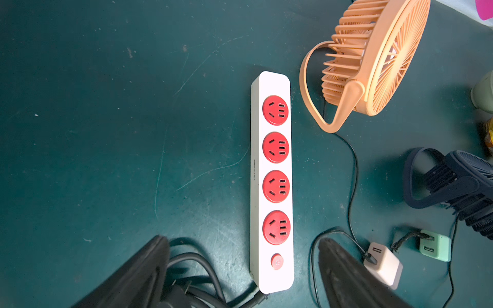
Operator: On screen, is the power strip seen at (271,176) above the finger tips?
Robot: yes
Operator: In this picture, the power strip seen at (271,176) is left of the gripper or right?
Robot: right
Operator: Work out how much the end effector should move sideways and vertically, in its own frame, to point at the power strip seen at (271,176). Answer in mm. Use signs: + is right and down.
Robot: [32, 30]
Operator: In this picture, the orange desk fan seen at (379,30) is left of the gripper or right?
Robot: right
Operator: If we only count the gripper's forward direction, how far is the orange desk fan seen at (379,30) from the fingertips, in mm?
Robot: 137
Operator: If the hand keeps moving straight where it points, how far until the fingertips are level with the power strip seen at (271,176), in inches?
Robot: 4.1
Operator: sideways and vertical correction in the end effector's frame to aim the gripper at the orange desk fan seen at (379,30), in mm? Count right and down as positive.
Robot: [132, -109]
